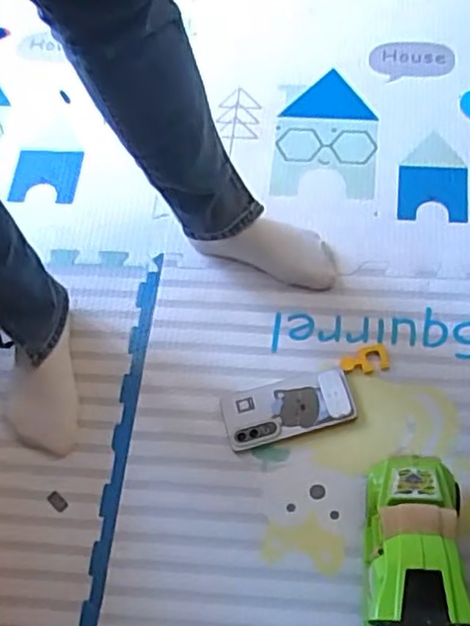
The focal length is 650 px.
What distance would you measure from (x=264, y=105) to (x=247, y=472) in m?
0.564

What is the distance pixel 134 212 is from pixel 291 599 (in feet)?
1.907

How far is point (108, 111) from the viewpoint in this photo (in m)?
0.725

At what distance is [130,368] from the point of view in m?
0.865

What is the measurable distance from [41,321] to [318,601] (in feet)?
1.523

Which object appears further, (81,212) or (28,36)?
(28,36)

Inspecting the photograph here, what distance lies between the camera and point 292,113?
105.1 centimetres

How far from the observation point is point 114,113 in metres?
0.725

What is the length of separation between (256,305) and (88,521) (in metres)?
0.351

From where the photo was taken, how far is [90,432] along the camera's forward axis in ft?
2.703

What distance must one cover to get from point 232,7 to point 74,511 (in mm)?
858

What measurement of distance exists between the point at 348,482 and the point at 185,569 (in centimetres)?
21.8

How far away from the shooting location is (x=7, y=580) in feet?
2.457

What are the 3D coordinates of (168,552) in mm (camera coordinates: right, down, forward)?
(-80, 282, 743)

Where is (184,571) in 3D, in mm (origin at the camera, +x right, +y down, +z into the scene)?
(-60, 301, 730)

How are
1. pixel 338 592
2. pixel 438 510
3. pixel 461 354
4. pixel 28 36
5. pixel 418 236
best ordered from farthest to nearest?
pixel 28 36, pixel 418 236, pixel 461 354, pixel 338 592, pixel 438 510

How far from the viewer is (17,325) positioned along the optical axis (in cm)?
78.9

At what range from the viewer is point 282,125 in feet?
3.355

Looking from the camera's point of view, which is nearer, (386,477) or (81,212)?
(386,477)

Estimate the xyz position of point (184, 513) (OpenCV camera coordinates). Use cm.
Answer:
(-6.1, 24.1, 76.3)

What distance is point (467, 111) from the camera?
1.003 m

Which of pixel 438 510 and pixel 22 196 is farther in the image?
pixel 22 196

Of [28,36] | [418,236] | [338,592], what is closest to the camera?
[338,592]
